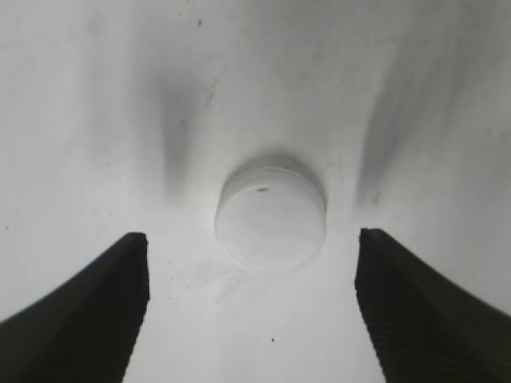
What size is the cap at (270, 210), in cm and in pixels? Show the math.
Actual span ≈ 4.3 cm
Opposite edges: (270, 155), (270, 270)
Apparent span = 270 − 155 = 115 px
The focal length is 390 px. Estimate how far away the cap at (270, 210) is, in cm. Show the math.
Depth = focal length × actual span ÷ apparent span = 390 × 4.3 ÷ 115 = 14.6 cm
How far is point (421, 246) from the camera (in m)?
0.144
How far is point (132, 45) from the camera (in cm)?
12.0
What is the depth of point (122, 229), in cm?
15.2
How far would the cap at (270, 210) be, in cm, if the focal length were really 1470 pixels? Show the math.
Depth = focal length × actual span ÷ apparent span = 1470 × 4.3 ÷ 115 = 55.0 cm
